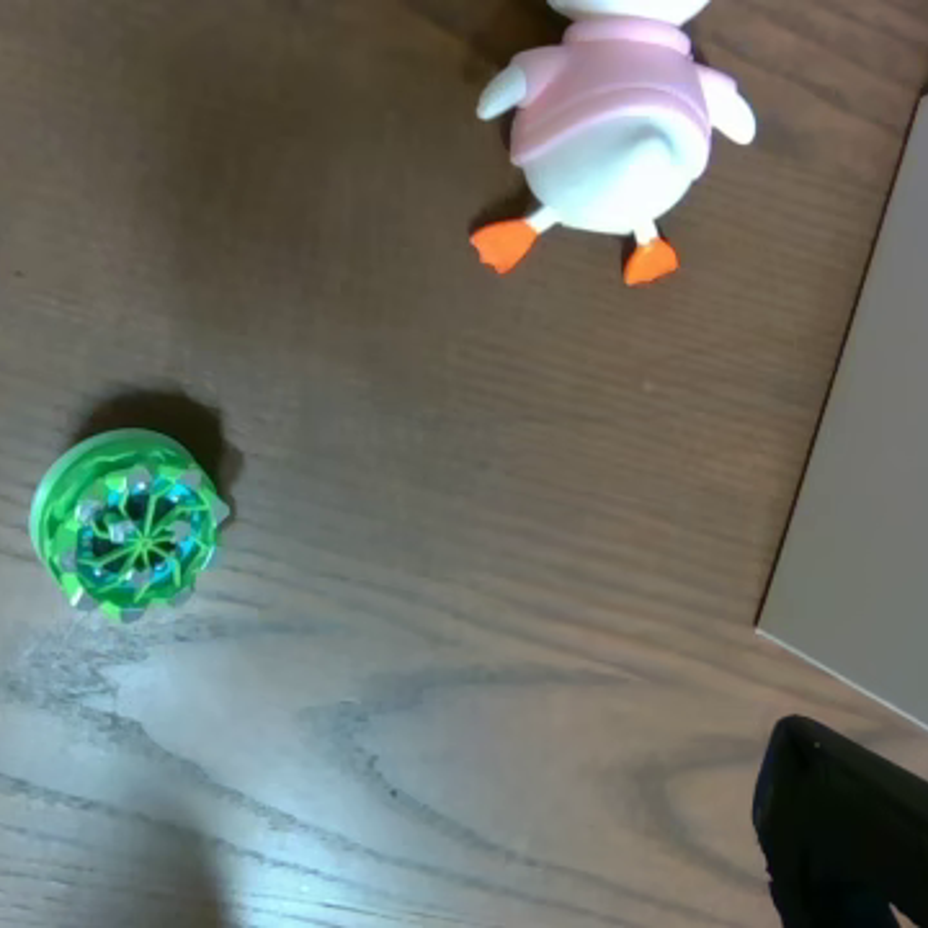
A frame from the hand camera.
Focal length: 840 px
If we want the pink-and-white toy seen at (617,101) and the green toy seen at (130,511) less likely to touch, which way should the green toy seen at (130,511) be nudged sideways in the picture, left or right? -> left
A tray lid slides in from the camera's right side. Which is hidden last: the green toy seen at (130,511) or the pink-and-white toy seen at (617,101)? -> the green toy
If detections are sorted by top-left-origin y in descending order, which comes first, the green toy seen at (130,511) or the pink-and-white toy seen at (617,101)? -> the green toy
